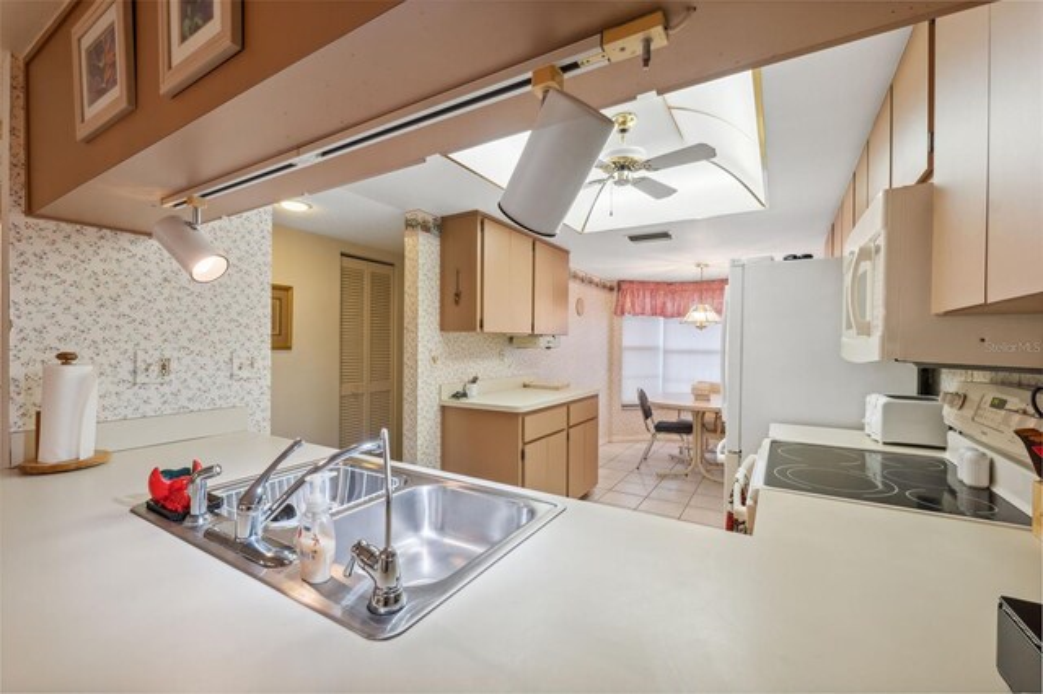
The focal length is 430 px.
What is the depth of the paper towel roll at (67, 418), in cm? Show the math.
Edges: (72, 362), (65, 462)
Real size ≈ 31.5 cm
Size in pixels = √((72 − 65)² + (462 − 362)²) = 100 px
Depth = focal length × real size ÷ size in pixels = 430 × 31.5 ÷ 100 = 135.4 cm
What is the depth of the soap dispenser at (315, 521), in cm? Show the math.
Edges: (315, 473), (315, 585)
Real size ≈ 20.0 cm
Size in pixels = 585 − 473 = 112 px
Depth = focal length × real size ÷ size in pixels = 430 × 20.0 ÷ 112 = 76.8 cm
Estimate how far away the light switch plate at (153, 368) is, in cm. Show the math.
Edges: (133, 366), (173, 366)
Real size ≈ 15.6 cm
Size in pixels = 173 − 133 = 40 px
Depth = focal length × real size ÷ size in pixels = 430 × 15.6 ÷ 40 = 167.7 cm
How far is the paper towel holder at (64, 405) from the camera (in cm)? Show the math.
Edges: (64, 350), (64, 472)
Real size ≈ 37.8 cm
Size in pixels = 472 − 350 = 122 px
Depth = focal length × real size ÷ size in pixels = 430 × 37.8 ÷ 122 = 133.2 cm
